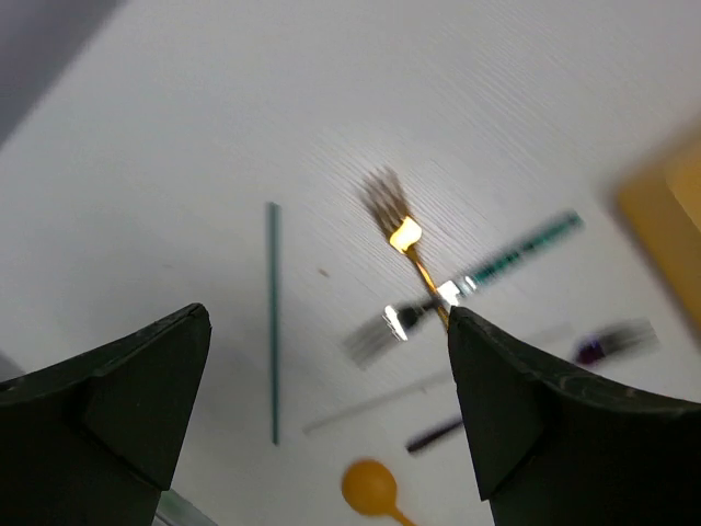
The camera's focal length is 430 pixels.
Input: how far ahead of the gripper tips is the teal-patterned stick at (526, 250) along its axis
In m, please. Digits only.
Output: 0.147
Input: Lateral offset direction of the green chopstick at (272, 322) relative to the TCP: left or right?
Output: left
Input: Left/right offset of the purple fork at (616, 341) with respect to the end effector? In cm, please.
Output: right 22.9
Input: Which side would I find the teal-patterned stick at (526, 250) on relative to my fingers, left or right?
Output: right
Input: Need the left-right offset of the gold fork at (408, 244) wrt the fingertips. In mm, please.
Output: right 56
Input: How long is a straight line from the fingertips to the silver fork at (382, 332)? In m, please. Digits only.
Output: 0.198
